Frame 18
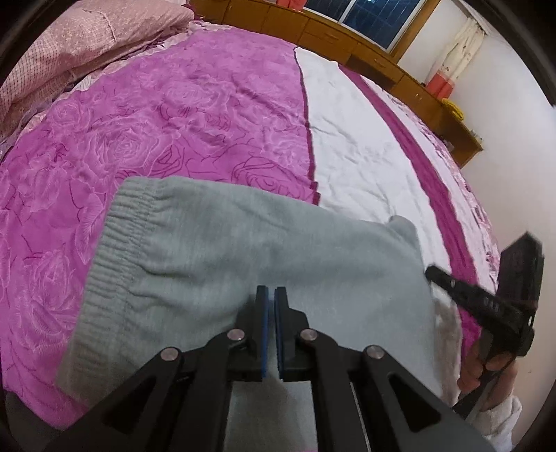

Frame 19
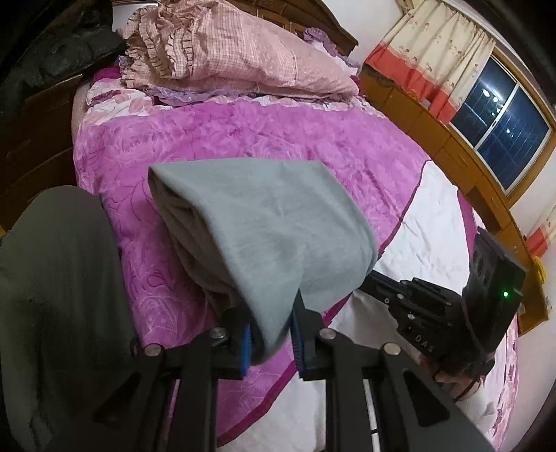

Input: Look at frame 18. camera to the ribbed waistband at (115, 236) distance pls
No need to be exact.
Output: Around 9 centimetres.
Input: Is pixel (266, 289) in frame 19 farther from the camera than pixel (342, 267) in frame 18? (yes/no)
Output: No.
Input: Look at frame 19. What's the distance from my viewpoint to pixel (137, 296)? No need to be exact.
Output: Around 13 centimetres.
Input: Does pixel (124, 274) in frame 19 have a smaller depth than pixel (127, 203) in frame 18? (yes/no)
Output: No.
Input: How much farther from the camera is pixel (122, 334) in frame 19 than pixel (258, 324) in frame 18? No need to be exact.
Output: 3 centimetres.
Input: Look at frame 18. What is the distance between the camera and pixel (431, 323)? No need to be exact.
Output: Around 16 centimetres.
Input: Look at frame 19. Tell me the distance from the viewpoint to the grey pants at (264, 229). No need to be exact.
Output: Around 11 centimetres.
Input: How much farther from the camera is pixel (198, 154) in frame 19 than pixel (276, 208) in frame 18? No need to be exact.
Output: 11 centimetres.
